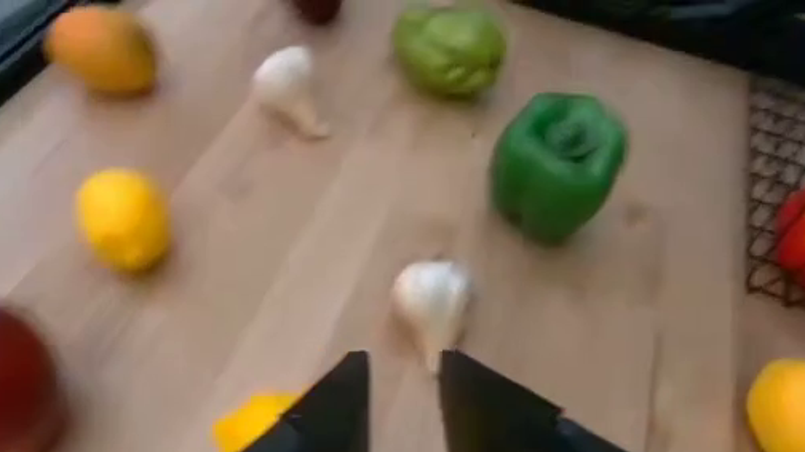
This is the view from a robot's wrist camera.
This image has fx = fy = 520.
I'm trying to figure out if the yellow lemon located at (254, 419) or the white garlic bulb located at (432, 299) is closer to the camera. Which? yellow lemon
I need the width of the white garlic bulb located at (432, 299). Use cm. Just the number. 4
